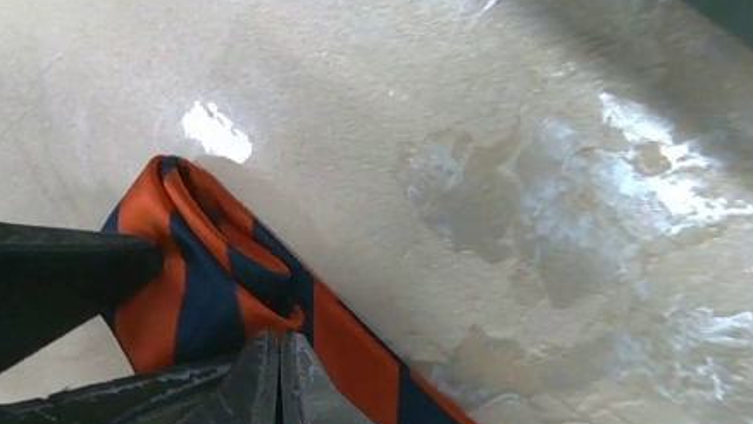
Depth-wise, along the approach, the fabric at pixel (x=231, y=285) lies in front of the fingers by 1 in.
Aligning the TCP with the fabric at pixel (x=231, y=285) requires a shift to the left.
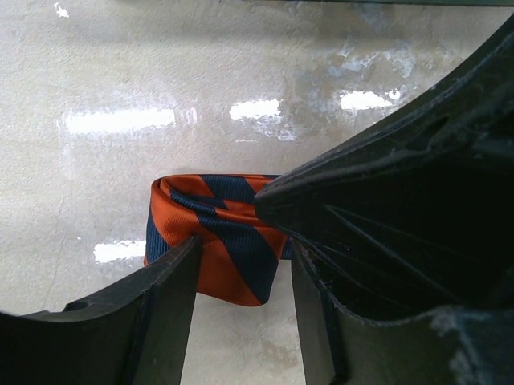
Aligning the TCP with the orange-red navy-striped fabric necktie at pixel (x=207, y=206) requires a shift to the left.
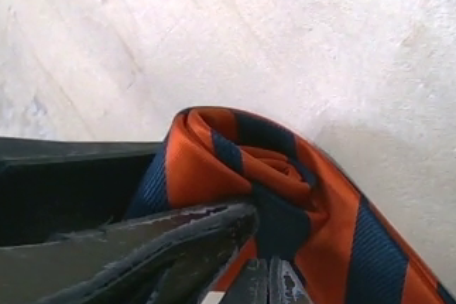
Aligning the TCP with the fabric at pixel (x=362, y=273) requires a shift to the right.
